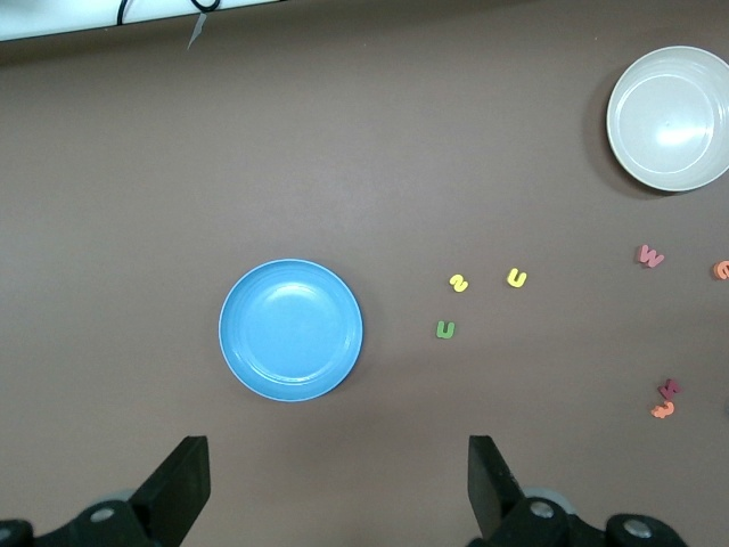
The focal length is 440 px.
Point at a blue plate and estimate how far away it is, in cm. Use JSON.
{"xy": [289, 333], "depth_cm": 62.6}
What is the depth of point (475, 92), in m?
0.62
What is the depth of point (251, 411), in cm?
63.6
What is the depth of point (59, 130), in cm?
61.6
